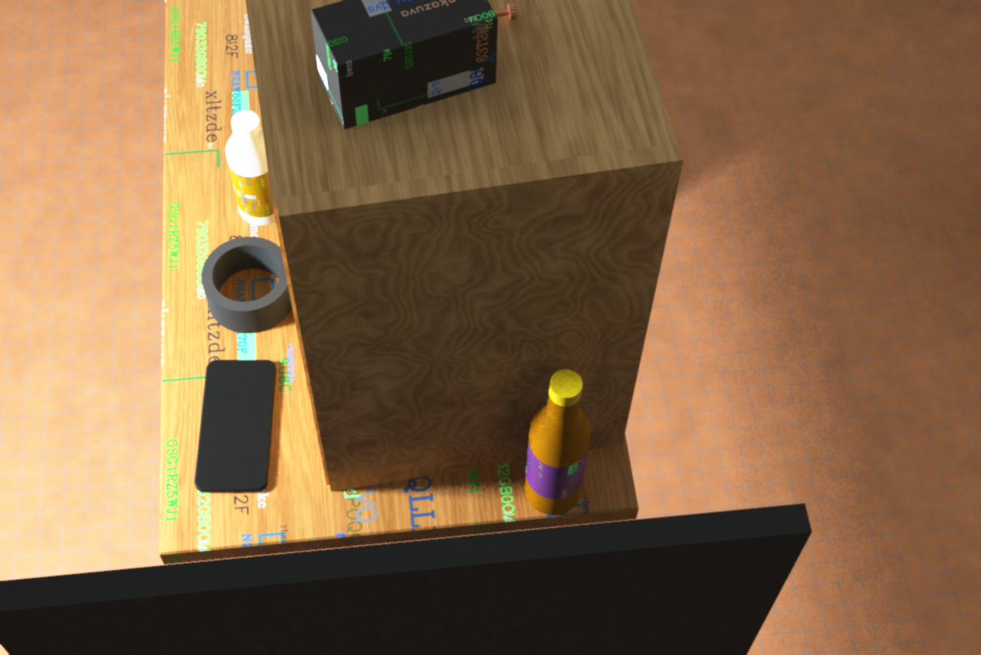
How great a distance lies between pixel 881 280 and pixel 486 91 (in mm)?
1751

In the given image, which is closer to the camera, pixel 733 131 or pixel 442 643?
pixel 442 643

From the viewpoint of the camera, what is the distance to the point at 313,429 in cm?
153.7

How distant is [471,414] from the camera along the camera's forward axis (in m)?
1.41

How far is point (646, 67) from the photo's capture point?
1159 mm

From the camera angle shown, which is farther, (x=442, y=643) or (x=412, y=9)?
(x=412, y=9)

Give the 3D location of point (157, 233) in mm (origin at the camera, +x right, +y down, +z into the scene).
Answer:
(-647, -182, 2748)

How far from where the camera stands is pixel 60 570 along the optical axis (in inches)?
93.95

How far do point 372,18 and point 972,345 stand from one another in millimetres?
1874

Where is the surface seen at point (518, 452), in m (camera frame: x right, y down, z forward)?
(0.030, 0.132, 1.502)

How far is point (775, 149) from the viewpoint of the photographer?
2881 millimetres

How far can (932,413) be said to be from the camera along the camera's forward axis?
257.0cm

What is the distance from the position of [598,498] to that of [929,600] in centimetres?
111.8

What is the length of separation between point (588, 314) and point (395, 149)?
10.63 inches

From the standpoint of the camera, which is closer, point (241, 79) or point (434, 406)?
point (434, 406)

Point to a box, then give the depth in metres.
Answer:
(401, 54), 1.073 metres

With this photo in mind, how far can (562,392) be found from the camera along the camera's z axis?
1302 mm

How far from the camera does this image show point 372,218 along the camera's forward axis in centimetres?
110.0
